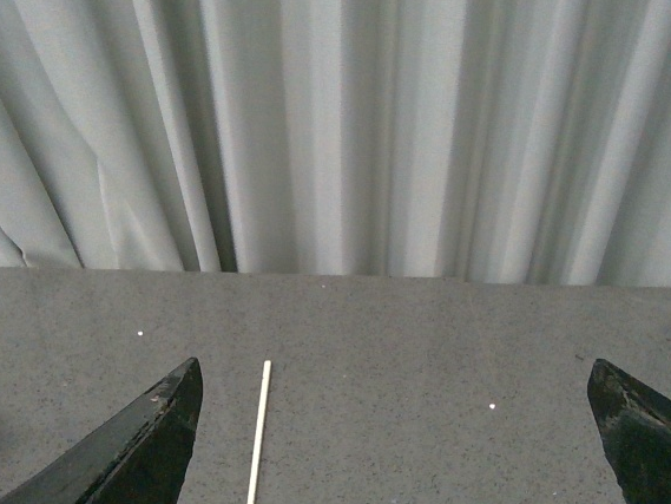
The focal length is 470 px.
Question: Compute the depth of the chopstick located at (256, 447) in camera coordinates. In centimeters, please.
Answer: 42 cm

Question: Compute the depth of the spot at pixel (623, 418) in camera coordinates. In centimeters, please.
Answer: 9 cm

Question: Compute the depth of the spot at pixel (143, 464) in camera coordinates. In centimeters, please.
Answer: 7 cm

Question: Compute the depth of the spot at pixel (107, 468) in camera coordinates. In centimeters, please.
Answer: 7 cm

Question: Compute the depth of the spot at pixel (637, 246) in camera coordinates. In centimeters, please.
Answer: 65 cm

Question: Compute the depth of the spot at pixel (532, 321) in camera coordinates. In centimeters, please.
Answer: 57 cm

